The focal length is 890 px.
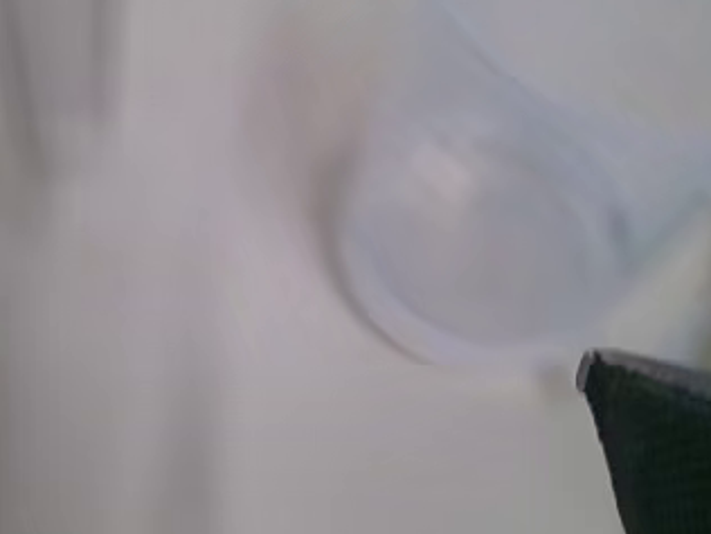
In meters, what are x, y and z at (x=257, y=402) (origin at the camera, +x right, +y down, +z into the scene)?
(-0.028, 0.039, 0.249)

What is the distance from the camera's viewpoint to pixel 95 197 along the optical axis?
27.7 cm

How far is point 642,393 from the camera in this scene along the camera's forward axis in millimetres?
93

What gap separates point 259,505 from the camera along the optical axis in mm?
232

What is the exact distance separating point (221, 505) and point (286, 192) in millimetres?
110

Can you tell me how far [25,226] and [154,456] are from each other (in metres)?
0.09

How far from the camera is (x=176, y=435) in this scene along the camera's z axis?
0.24 metres

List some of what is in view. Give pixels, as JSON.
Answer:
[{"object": "clear cup", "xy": [563, 161]}]

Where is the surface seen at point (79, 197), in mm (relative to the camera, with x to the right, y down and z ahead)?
(-88, -22, 276)

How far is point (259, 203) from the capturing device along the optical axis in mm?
290

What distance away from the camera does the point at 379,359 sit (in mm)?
266

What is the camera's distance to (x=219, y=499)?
0.23m

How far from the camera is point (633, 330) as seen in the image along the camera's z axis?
285mm
